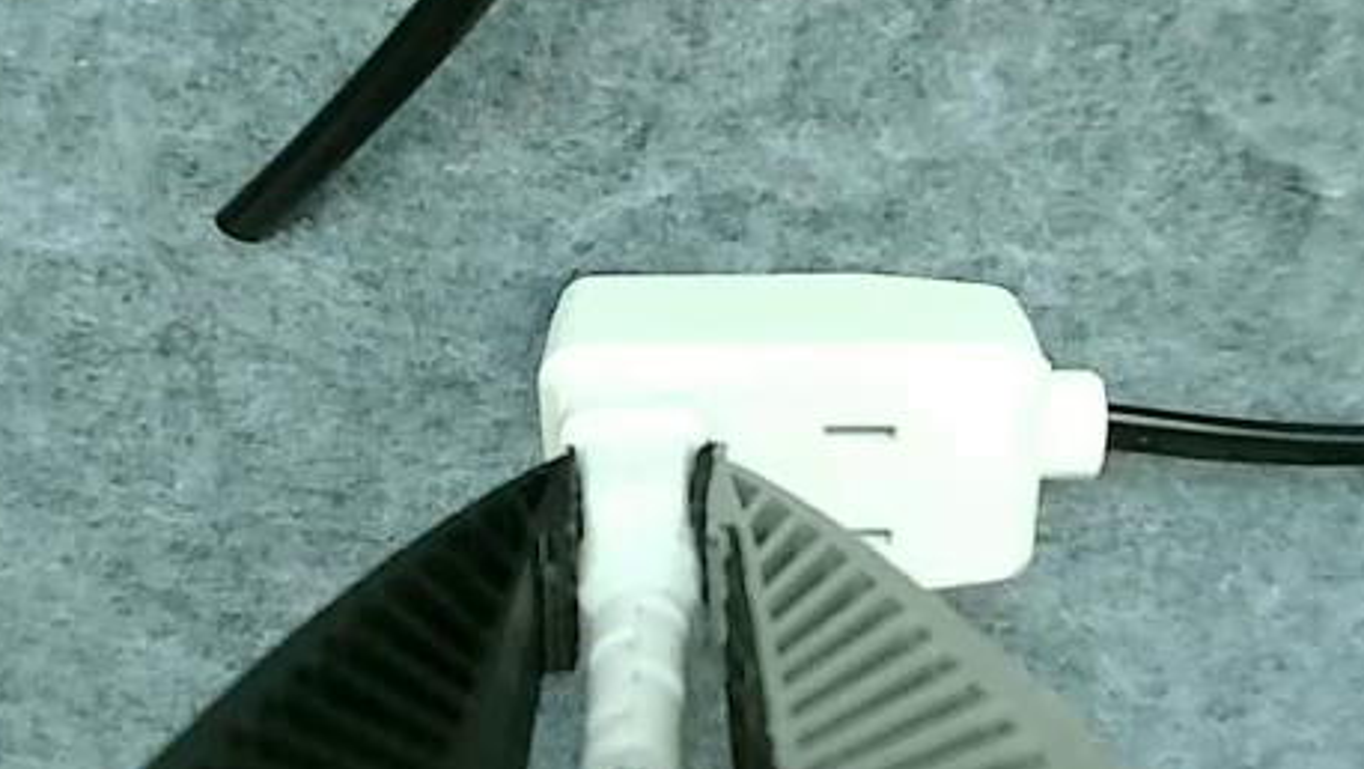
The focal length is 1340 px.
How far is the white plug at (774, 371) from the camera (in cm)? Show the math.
True size ≈ 5.8 cm
Opposite edges: (564, 298), (1076, 476)
Size in the image = √((1076 - 564)² + (476 - 298)²) = 542 px
Distance = focal length × true size / size in the image = 1340 × 5.8 / 542 = 14.3 cm
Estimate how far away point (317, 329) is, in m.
0.148
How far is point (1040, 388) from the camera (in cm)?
13.5
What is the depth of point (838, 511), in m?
0.136
